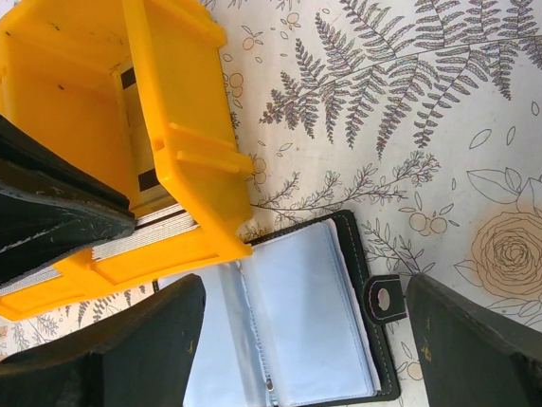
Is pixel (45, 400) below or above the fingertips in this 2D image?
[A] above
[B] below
B
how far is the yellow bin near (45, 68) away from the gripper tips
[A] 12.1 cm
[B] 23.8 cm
B
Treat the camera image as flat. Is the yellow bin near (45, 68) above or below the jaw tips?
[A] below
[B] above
B
